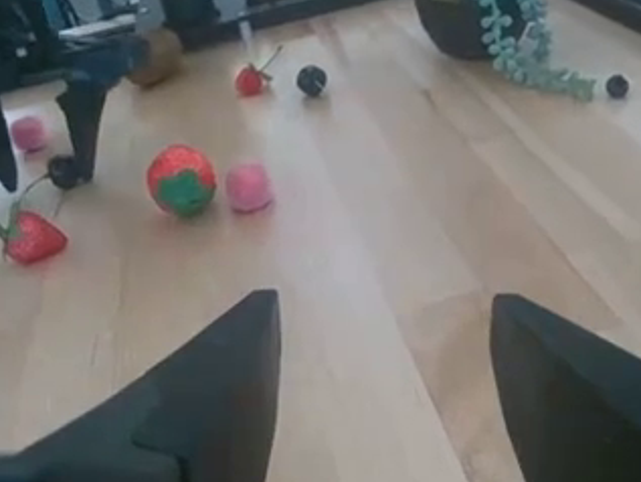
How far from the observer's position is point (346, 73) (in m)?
0.553

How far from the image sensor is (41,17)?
42.0 centimetres

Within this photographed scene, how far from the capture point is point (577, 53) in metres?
0.506

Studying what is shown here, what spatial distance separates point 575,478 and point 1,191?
19.70 inches

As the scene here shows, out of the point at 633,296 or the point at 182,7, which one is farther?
the point at 182,7

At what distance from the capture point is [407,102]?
0.491 meters

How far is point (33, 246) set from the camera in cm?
40.3

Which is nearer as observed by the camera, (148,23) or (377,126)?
(377,126)

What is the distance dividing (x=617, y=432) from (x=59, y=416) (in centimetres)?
28.2

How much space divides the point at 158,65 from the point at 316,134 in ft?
0.708

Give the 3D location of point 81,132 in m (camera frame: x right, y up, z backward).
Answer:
(-0.165, 0.075, -0.455)

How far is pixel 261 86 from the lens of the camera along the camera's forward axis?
0.561 metres

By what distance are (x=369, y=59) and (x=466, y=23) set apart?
98mm

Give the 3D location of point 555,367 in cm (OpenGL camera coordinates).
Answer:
(3.0, -1.6, -8.3)

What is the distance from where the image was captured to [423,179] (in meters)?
0.405

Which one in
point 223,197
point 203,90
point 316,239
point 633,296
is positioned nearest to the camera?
point 633,296

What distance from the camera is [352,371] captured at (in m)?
0.291

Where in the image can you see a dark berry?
(314, 79)
